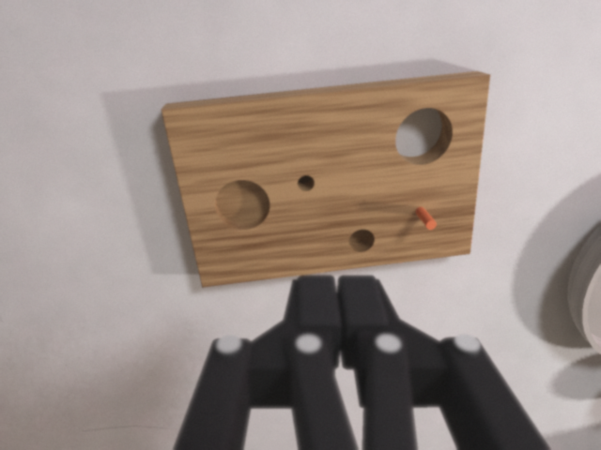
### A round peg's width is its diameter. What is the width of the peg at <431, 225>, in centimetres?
Roughly 0.4 cm.

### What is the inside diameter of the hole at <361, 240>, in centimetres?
Roughly 1.2 cm.

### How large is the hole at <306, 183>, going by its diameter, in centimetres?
Roughly 0.8 cm.

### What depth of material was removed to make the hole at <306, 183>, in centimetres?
Roughly 0.9 cm.

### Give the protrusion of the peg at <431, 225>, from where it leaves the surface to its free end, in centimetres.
Roughly 1.4 cm.

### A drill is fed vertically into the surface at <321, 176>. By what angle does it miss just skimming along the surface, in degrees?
Roughly 90 deg.

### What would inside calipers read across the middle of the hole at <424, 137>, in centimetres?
Roughly 2.5 cm.

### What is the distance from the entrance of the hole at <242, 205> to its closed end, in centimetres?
Roughly 0.6 cm.

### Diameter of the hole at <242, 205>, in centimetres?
Roughly 2.4 cm.

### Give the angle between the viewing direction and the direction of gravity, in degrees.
Roughly 27 deg.

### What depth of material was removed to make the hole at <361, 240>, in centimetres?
Roughly 0.9 cm.

